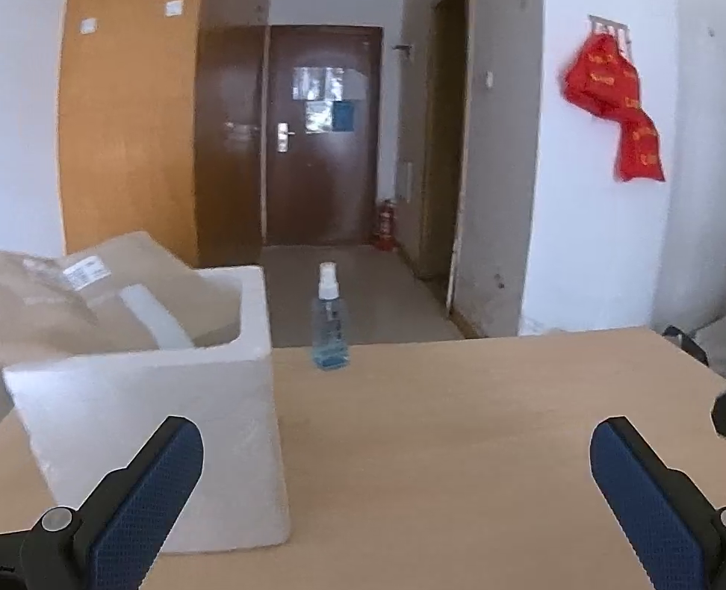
What's the depth of the spot at <604, 561> in this frame? roughly 0.26 meters
Figure out whether the spot at <485, 295> or the spot at <562, 289> is nearer the camera. the spot at <562, 289>
From this vantage point, how far off is the spot at <103, 351>? roughly 0.27 meters
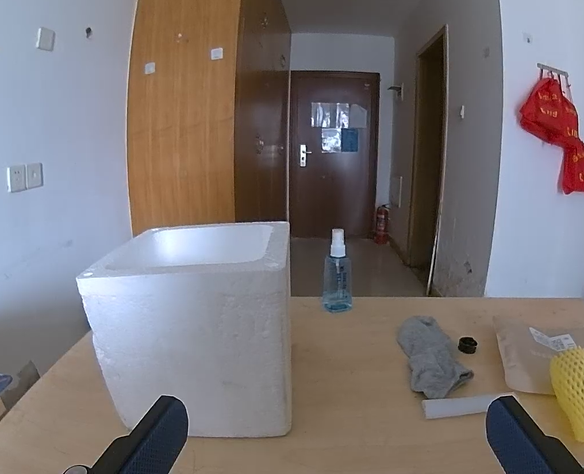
What's the depth of the spot at <194, 447> in this frame? roughly 0.26 meters
Figure out whether the spot at <452, 57> or the spot at <525, 65> is nearer the camera. the spot at <525, 65>
From this vantage point, how far off is the spot at <365, 465>? roughly 0.24 meters
